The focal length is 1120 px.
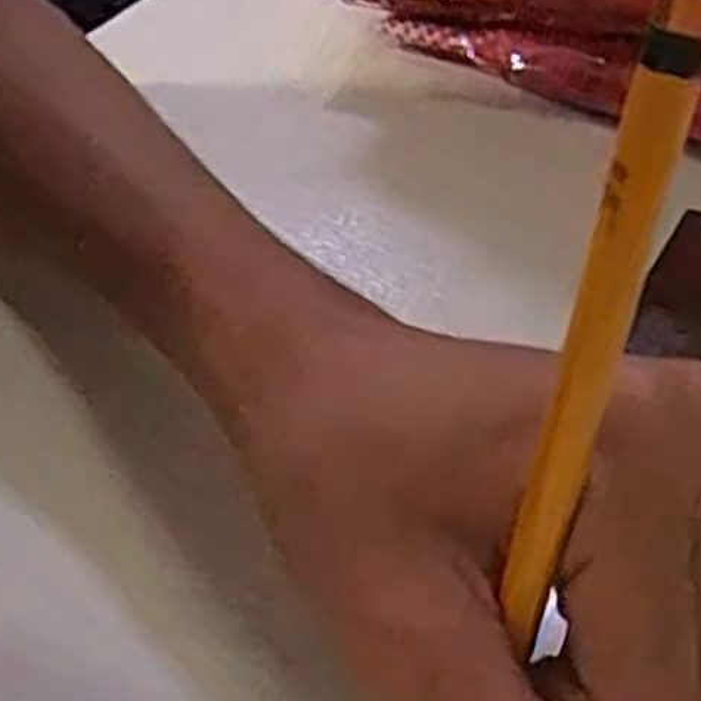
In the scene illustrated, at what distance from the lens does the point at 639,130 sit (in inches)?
4.93

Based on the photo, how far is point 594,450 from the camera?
15.7cm

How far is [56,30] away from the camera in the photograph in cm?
32.5

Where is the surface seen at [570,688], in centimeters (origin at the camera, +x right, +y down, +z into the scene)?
(3.2, 4.9, 15.9)

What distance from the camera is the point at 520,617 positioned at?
0.16 metres

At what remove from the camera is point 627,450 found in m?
0.16

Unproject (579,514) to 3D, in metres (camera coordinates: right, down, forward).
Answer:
(0.033, 0.023, 0.159)

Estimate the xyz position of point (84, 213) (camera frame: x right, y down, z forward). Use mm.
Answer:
(-64, -33, 272)

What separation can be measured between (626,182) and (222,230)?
0.459ft

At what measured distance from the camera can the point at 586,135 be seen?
39.9 cm

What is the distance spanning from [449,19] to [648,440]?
11.67 inches

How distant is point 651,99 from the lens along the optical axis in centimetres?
12.3

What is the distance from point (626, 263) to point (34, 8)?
0.24 meters

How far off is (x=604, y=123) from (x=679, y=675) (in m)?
0.28

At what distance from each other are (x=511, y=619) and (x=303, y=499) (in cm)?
4.2

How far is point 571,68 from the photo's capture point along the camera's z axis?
40.4 centimetres

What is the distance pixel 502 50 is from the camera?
1.373ft

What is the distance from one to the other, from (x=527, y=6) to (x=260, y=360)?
0.801 ft
